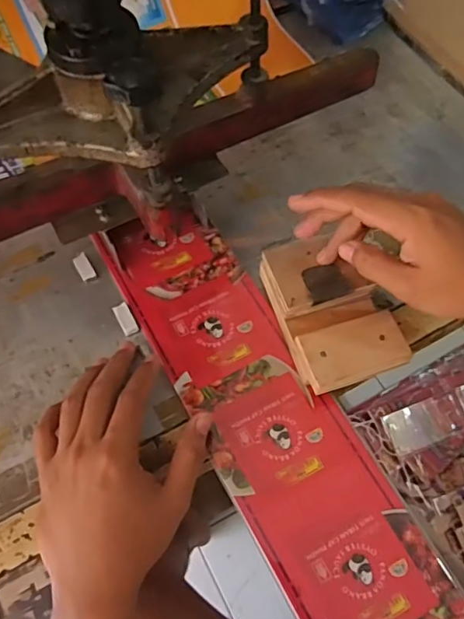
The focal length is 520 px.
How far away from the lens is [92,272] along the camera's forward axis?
465mm

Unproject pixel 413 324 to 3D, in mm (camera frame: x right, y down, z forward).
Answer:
(156, 15, 439)

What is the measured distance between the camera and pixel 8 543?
1.193 ft

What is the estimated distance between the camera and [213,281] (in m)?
0.462

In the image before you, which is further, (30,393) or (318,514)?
(30,393)

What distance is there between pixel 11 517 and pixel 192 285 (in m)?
0.228

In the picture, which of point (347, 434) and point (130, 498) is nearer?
point (130, 498)

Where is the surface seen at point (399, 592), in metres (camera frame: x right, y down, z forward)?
(0.113, 0.193, 0.333)

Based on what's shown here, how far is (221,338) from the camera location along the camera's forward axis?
1.416ft

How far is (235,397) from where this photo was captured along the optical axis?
40.5cm

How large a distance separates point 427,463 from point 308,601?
0.971 meters

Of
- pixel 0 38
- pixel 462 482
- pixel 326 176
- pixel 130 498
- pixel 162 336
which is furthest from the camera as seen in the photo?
pixel 462 482

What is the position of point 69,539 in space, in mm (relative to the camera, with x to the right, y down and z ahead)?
(-104, 150, 331)

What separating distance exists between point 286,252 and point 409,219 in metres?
0.115

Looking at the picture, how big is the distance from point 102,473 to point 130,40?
0.922 ft

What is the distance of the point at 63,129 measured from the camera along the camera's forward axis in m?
0.366

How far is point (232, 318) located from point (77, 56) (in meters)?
0.213

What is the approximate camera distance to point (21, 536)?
0.364m

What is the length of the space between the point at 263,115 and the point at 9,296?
0.269 m

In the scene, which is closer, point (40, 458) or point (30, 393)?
point (40, 458)

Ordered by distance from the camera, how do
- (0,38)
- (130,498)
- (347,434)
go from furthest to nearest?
1. (0,38)
2. (347,434)
3. (130,498)

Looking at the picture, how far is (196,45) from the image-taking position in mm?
394

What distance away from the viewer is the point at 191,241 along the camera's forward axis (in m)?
0.484
